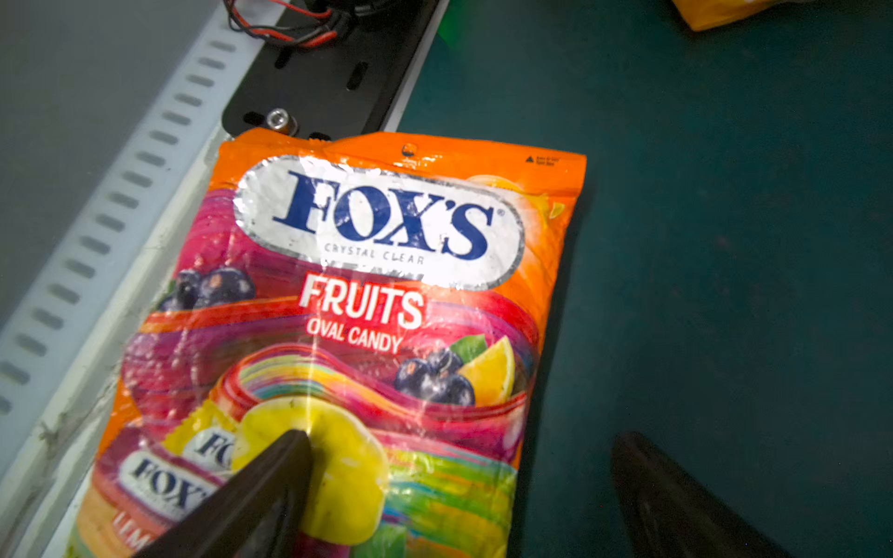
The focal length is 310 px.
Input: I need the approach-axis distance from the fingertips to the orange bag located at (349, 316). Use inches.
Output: 0.7
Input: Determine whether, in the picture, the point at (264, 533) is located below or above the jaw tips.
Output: below
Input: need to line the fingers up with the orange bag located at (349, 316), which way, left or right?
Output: left
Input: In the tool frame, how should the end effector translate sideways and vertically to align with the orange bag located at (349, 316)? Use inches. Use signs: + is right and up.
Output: [-1.3, 1.3]
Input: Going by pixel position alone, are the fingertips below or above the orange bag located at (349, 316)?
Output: below
